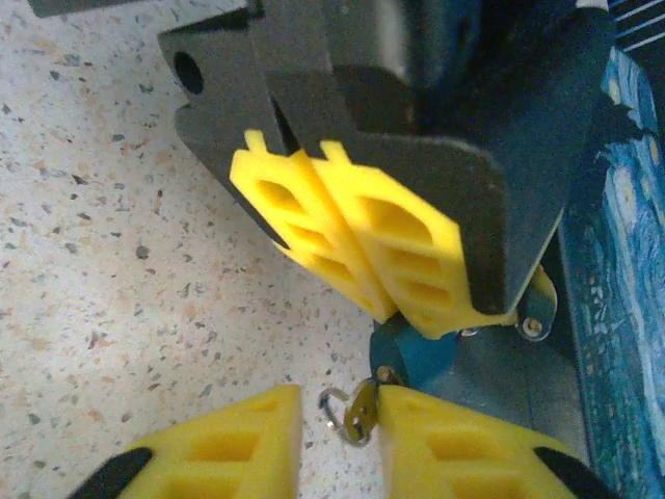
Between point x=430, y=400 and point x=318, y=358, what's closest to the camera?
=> Point x=430, y=400.
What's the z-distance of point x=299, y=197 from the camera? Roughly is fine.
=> 6 centimetres.
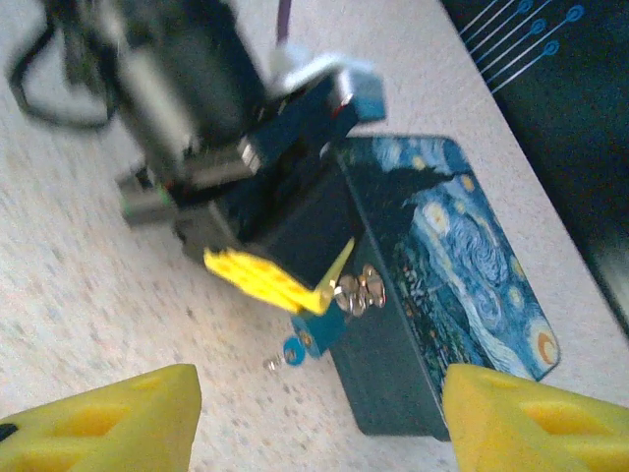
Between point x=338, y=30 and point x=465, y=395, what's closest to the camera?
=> Point x=465, y=395.
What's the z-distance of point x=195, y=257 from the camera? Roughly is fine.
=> 17 centimetres.
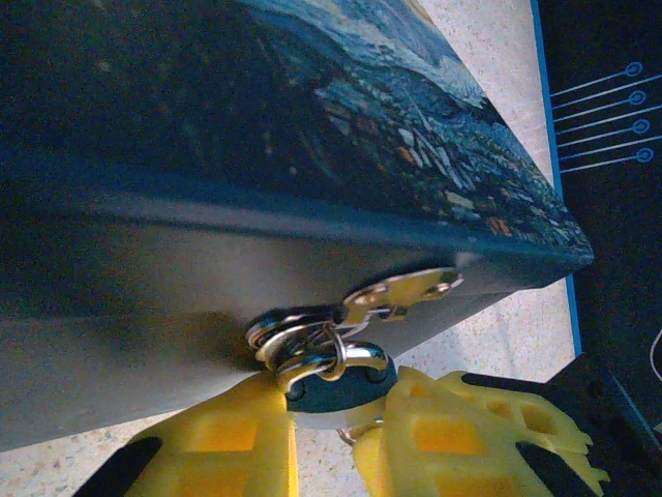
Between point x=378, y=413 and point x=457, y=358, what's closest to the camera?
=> Point x=378, y=413.
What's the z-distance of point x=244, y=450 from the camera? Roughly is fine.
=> 6 centimetres.
